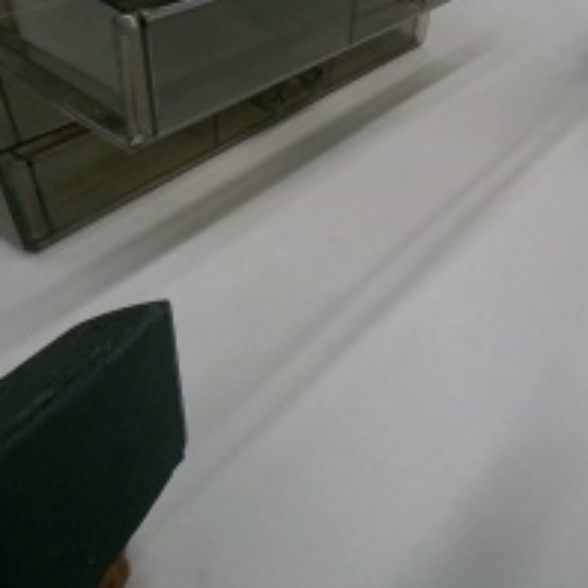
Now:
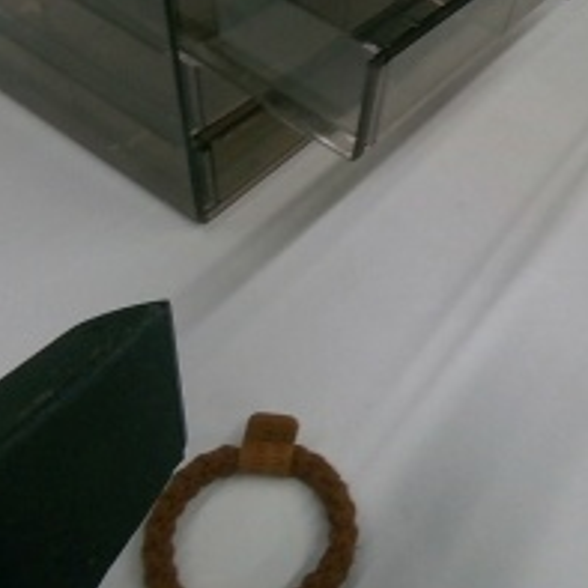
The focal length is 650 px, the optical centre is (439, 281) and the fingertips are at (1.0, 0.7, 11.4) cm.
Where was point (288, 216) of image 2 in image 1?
[134, 247]
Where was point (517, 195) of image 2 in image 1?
[402, 231]
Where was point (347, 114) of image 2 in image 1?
[116, 92]
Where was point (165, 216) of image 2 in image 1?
out of view
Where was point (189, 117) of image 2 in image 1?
out of view
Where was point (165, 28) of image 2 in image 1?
out of view
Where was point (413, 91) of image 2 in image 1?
[230, 85]
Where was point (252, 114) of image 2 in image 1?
[85, 134]
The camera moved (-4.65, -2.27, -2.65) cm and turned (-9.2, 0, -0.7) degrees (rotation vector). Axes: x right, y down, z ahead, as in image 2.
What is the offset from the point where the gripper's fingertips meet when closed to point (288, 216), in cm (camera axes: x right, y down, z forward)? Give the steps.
In image 1: (134, 247)
Lens distortion: small
Without the rotation = (134, 247) rotated by (9.2, 0, 0.7) degrees = (128, 137)
Disparity in x = 128 − 288 = -160 px
Pixels from centre = 128 − 439 = -311 px
Depth = (focal length × move right − pixels from centre × move ahead) ÷ disparity = (650 × (-4.65) − (-311) × (-2.65)) ÷ (-160) = (-3022.5 − 824.15) ÷ (-160) = -3846.65 ÷ (-160) = 24.0 cm
Right of the camera = (x − centre x) × depth ÷ focal length = (288 − 439) × 24.0 ÷ 650 = -5.6 cm
Down from the camera = (y − centre y) × depth ÷ focal length = (216 − 281) × 24.0 ÷ 650 = -2.4 cm
From the fingertips = (right, down, depth) − fingertips = (-5.6, -2.4, 24.0) − (1.0, 0.7, 11.4) = (-6.6, -3.1, 12.6) cm
Between the fingers? no
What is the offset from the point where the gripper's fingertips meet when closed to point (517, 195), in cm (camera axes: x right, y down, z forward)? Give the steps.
In image 1: (402, 231)
Lens distortion: small
Without the rotation = (402, 231) rotated by (9.2, 0, 0.7) degrees = (402, 123)
Disparity in x = 402 − 517 = -115 px
Pixels from centre = 402 − 439 = -37 px
Depth = (focal length × move right − pixels from centre × move ahead) ÷ disparity = (650 × (-4.65) − (-37) × (-2.65)) ÷ (-115) = (-3022.5 − 98.05) ÷ (-115) = -3120.55 ÷ (-115) = 27.1 cm
Right of the camera = (x − centre x) × depth ÷ focal length = (517 − 439) × 27.1 ÷ 650 = 3.3 cm
Down from the camera = (y − centre y) × depth ÷ focal length = (195 − 281) × 27.1 ÷ 650 = -3.6 cm
From the fingertips = (right, down, depth) − fingertips = (3.3, -3.6, 27.1) − (1.0, 0.7, 11.4) = (2.3, -4.3, 15.7) cm
Between the fingers? no
